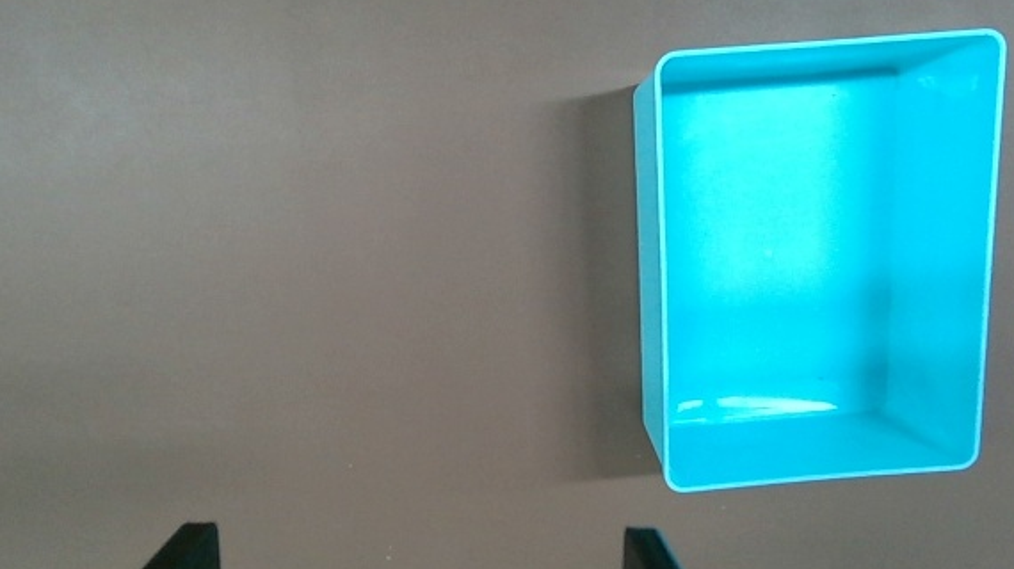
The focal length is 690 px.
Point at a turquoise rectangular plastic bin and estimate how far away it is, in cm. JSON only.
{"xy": [815, 178], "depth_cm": 58.2}
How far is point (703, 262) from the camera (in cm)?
59.4
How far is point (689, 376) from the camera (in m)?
0.613
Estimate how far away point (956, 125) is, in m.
0.516
